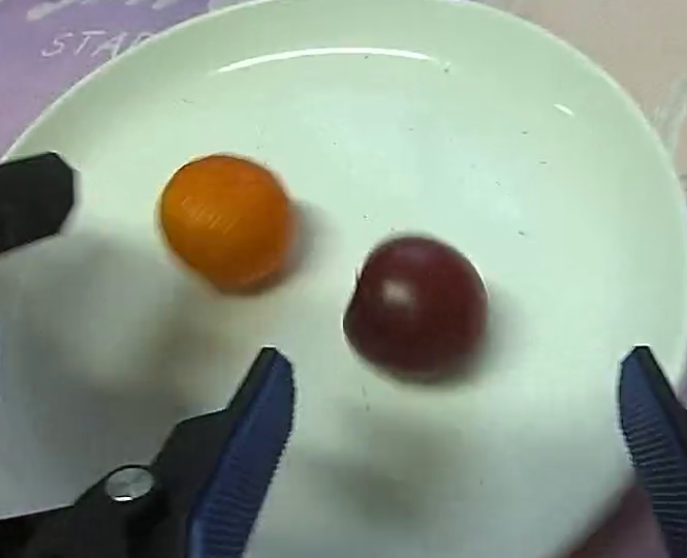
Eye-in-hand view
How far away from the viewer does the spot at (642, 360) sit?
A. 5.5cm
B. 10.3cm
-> B.
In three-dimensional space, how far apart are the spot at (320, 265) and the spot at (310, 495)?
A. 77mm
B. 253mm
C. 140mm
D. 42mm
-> A.
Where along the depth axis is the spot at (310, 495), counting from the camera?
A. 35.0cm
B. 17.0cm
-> B.
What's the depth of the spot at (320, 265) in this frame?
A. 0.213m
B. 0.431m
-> A.
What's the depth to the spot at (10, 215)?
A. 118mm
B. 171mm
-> A.
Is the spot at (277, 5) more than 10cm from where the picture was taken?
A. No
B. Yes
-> B.
